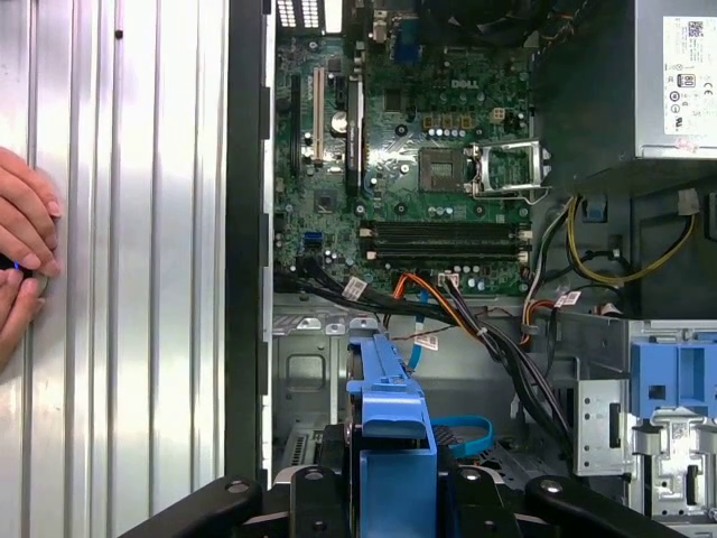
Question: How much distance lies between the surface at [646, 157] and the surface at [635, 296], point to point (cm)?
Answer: about 18.3 cm

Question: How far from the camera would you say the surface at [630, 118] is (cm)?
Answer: about 29.3 cm

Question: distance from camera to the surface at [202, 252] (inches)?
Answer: about 17.0 in

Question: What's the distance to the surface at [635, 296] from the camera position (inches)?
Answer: about 16.6 in

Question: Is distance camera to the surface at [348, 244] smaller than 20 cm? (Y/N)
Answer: N

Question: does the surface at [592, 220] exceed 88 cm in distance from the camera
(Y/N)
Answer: N

